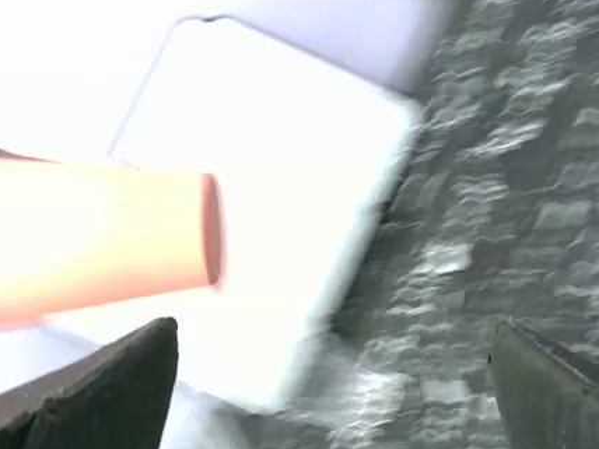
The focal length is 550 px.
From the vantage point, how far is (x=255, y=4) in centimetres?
73.2

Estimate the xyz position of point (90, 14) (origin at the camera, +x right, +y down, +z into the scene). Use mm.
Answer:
(-237, -239, 653)

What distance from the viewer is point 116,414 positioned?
10.9cm

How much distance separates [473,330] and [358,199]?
233 millimetres

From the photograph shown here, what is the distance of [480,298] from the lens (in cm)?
50.1

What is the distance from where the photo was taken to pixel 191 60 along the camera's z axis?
26.95 inches

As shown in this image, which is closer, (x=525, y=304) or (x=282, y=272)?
(x=525, y=304)

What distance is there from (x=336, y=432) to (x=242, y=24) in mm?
514

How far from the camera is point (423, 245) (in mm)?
597

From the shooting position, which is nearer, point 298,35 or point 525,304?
point 525,304

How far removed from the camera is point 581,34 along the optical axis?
0.55 meters

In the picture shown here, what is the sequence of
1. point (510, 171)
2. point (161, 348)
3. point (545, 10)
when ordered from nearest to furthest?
point (161, 348), point (510, 171), point (545, 10)

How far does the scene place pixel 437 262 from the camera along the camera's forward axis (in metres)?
0.57

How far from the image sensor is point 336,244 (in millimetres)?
658

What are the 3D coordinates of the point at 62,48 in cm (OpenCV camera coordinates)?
(-26.7, -19.9, 64.8)

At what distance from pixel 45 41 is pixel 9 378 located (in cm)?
40.6

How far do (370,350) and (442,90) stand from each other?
0.34 metres

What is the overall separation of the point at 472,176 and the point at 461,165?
27 mm

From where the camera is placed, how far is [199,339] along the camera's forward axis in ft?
2.12

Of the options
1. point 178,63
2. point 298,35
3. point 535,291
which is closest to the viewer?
point 535,291

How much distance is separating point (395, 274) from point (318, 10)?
0.39 metres

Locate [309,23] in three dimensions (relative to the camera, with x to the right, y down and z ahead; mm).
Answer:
(16, -276, 770)
